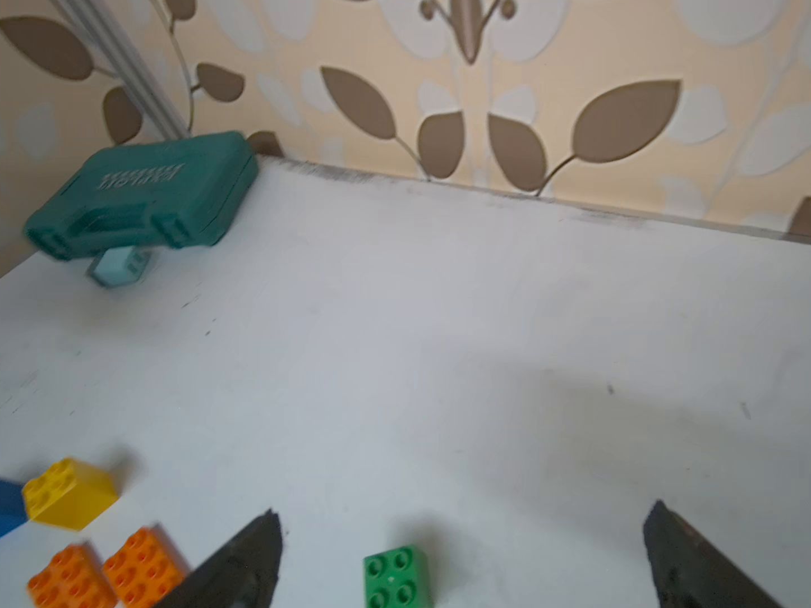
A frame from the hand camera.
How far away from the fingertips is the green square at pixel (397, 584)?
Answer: Around 18 centimeters to the green square at pixel (397, 584).
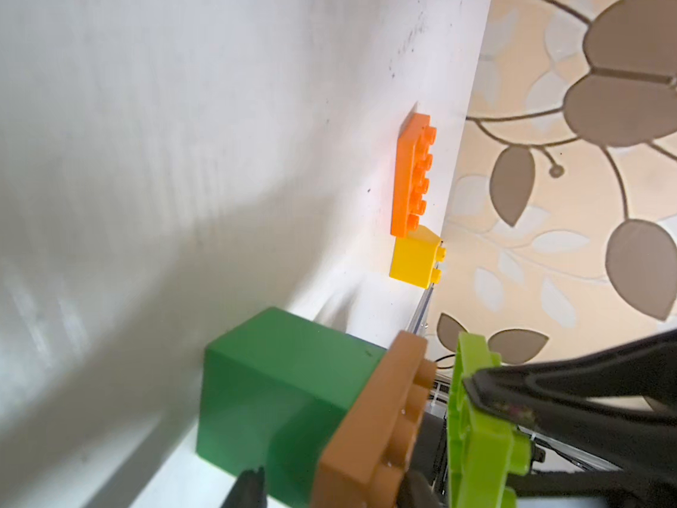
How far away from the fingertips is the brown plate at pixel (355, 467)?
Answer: Around 3 centimeters to the brown plate at pixel (355, 467).
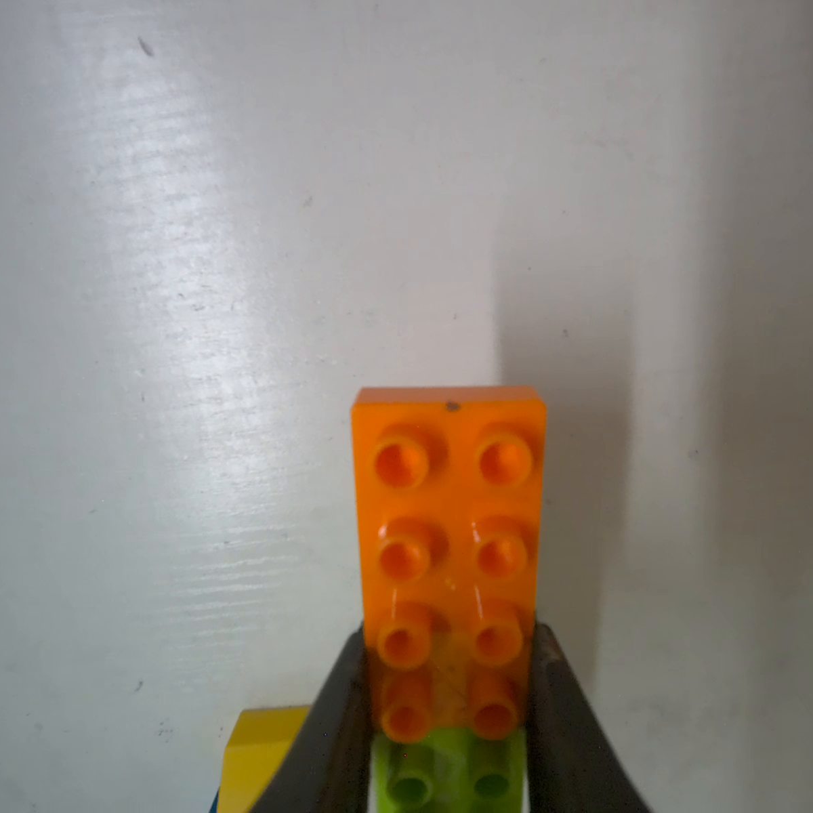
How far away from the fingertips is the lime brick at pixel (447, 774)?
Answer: Around 2 centimeters to the lime brick at pixel (447, 774).
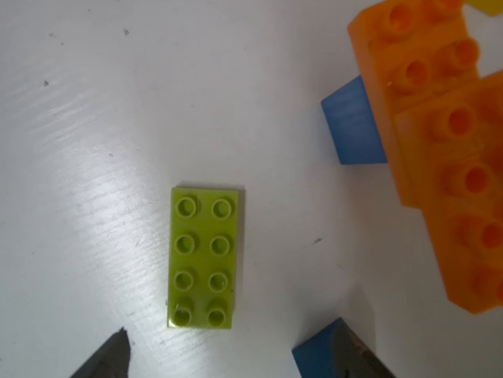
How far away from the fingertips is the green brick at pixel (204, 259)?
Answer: Around 4 centimeters to the green brick at pixel (204, 259).
